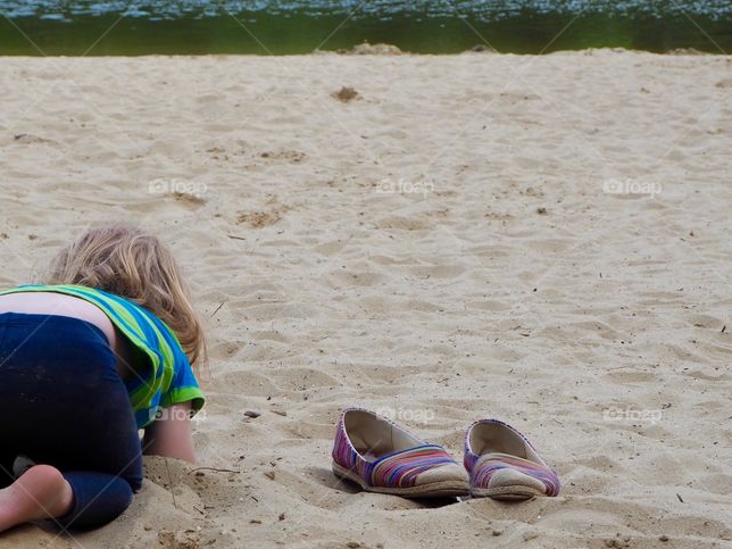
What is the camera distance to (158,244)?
315 centimetres

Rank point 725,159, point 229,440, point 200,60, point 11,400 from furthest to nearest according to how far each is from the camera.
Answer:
point 200,60, point 725,159, point 229,440, point 11,400

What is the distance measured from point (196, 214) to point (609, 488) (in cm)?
339

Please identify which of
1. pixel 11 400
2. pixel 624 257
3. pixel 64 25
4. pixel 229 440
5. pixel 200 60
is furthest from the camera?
pixel 64 25

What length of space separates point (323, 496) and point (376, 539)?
0.37 metres

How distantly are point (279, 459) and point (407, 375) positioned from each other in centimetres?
87

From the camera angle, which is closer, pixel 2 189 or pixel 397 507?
pixel 397 507

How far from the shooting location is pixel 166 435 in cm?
316

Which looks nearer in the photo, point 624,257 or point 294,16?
point 624,257

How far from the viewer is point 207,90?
8771mm

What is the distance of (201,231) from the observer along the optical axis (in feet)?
18.6

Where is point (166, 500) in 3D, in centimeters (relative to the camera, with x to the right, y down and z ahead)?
(-56, 64, 296)

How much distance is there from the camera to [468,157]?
720 centimetres

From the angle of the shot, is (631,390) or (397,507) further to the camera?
(631,390)

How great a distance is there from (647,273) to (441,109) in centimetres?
364

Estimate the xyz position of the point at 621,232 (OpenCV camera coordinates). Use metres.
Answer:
(1.43, -0.24, 5.81)

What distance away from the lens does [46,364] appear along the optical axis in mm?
2660

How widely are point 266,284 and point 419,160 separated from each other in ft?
7.82

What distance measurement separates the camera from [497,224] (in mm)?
5934

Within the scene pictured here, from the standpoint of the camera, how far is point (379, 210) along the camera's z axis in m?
6.07

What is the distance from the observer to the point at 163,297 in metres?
3.07

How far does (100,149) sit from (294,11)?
361 inches

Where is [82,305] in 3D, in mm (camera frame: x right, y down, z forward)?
(-754, 81, 2788)
